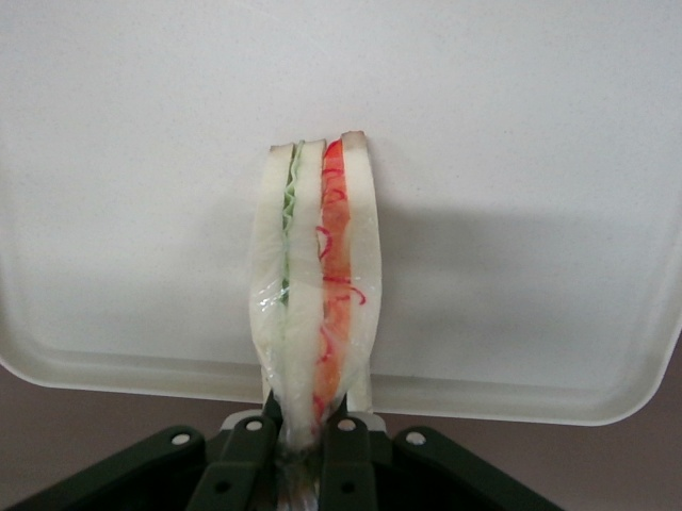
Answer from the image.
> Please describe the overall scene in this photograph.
A black gripper at the bottom edge holds the end of a clear plastic wrapper containing a sandwich with white bread and green and red fillings. Behind it is a large, pale tray with rounded corners. The tray rests on a plain brownish surface.
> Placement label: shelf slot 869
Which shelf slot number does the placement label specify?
Slot 869
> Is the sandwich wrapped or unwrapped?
Wrapped in clear plastic
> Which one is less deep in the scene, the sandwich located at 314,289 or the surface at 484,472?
The surface at 484,472.
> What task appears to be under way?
The gripper appears to be picking up or placing a sandwich at the tray.
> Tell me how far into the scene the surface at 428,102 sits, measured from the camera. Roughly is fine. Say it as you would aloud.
Nineteen centimetres.
